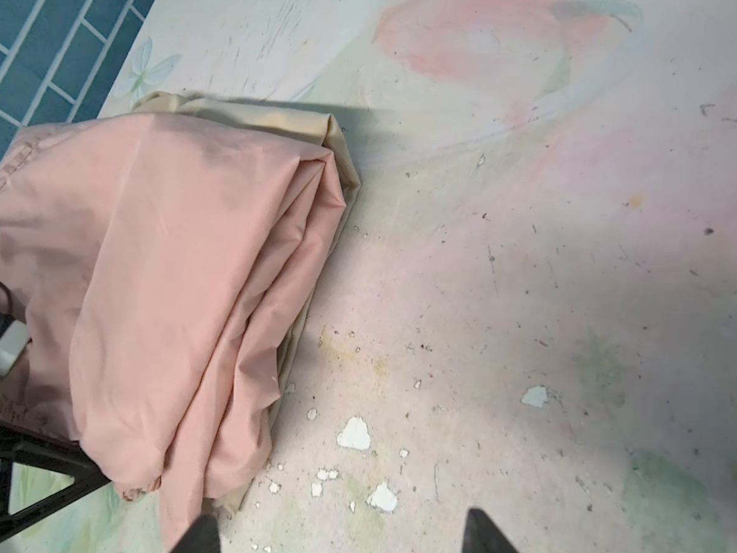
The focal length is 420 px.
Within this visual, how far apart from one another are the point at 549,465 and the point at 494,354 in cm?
5.4

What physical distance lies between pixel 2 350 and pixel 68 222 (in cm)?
10.0

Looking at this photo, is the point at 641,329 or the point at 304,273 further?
the point at 304,273

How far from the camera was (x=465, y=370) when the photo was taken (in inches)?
9.07

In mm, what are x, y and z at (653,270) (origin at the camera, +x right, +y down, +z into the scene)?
(134, -2, 213)

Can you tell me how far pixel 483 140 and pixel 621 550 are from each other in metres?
0.210

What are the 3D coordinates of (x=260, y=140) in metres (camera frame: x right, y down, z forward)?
(-0.066, -0.077, 0.251)

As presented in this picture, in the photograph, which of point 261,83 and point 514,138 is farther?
point 261,83

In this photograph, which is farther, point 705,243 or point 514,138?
point 514,138

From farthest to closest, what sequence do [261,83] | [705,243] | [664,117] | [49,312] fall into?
[261,83] > [49,312] > [664,117] > [705,243]

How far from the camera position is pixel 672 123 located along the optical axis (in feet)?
0.763

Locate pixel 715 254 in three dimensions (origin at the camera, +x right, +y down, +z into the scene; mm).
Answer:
(156, -9, 206)

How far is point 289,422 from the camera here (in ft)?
0.854

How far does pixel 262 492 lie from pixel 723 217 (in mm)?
277

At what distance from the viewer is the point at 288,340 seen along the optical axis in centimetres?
27.8

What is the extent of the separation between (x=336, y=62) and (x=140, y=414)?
29.1cm

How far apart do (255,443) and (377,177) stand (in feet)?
0.596

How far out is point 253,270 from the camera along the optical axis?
240mm

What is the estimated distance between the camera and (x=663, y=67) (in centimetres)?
24.5

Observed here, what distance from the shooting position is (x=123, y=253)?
0.267 meters

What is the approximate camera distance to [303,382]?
0.266 metres

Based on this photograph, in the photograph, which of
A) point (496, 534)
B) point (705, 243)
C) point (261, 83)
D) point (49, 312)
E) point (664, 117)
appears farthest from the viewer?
point (261, 83)

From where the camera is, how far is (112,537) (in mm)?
286
